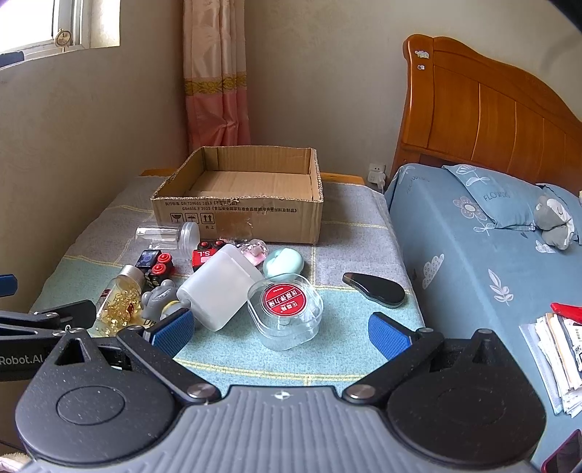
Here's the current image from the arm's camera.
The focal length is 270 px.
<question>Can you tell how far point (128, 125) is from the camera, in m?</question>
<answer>0.59 metres</answer>
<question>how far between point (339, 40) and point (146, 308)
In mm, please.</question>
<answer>1222 millimetres</answer>
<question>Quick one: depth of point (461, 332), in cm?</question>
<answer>52 centimetres</answer>
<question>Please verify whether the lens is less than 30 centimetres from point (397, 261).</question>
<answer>No</answer>
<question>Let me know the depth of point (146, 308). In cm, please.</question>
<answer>27 centimetres</answer>
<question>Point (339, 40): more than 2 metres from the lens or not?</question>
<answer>No</answer>
